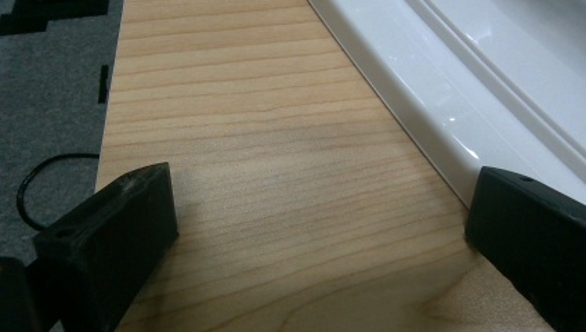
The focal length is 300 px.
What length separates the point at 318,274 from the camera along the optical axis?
0.091 m

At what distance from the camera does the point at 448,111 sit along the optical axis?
0.344 feet

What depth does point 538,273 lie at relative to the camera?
64mm

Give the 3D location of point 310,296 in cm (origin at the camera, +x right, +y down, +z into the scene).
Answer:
(0.6, 3.9, 8.8)

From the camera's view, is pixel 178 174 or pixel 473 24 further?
pixel 473 24

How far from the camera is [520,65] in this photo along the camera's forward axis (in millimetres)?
122

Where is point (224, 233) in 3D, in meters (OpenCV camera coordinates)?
(-0.021, 0.022, 0.096)

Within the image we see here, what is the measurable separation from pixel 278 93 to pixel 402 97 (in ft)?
0.155

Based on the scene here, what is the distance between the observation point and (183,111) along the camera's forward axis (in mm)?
115

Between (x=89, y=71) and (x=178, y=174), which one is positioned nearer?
(x=178, y=174)

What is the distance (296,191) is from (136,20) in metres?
0.109

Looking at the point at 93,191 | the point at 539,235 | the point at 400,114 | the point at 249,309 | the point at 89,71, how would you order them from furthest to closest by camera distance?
1. the point at 89,71
2. the point at 93,191
3. the point at 400,114
4. the point at 249,309
5. the point at 539,235

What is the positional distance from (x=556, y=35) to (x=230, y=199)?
0.511 feet

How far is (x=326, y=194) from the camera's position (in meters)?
0.101

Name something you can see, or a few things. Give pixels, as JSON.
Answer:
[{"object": "cable", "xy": [21, 194]}]

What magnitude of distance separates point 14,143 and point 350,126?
102.1 centimetres

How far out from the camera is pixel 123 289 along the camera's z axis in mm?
62

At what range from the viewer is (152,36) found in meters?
0.131
